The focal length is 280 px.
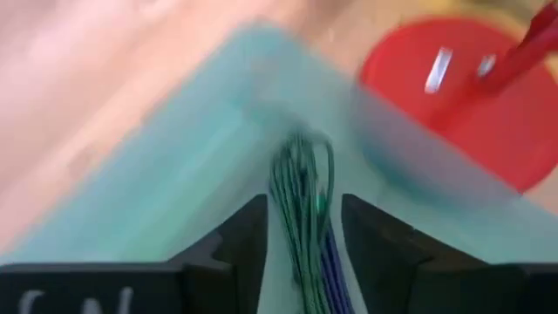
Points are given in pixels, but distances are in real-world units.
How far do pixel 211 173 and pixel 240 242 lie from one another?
0.476ft

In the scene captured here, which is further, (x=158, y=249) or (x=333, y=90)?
(x=333, y=90)

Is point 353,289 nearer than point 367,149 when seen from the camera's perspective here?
Yes

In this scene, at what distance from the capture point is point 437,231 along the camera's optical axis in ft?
0.648

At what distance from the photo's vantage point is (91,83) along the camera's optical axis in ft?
0.732

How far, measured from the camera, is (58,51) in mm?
230

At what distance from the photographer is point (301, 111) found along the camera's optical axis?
0.222m

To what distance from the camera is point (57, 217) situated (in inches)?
7.66

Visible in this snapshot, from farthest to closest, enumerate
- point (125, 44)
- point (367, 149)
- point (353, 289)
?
point (125, 44), point (367, 149), point (353, 289)

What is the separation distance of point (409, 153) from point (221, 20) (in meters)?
0.189

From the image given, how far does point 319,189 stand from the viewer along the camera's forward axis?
19.7cm

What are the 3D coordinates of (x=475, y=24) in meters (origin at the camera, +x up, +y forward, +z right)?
(0.105, 0.218, 0.151)

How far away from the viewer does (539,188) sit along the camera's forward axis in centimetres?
21.1

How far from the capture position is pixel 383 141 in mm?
207

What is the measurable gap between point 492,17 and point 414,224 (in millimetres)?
189

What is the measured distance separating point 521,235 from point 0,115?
0.398 metres

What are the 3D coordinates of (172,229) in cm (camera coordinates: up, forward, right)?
(-4.9, 19.4, -7.5)

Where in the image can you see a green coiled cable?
(300, 188)
